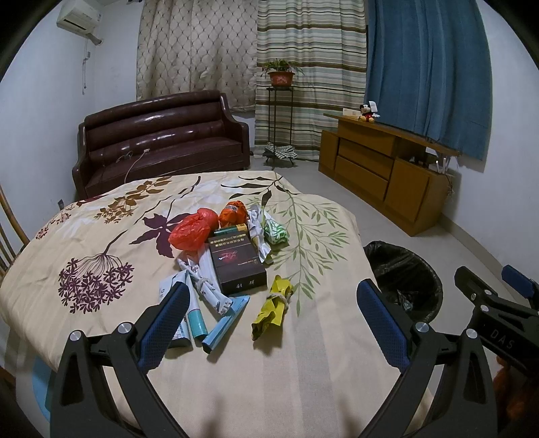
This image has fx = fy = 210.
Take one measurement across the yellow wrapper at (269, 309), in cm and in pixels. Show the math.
Real size ≈ 2.4 cm
Endpoints: (262, 306), (283, 316)
Size in the image = √((283 − 262)² + (316 − 306)²) = 23 px
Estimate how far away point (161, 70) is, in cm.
176.3
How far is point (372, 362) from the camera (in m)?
0.15
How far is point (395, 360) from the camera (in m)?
0.06
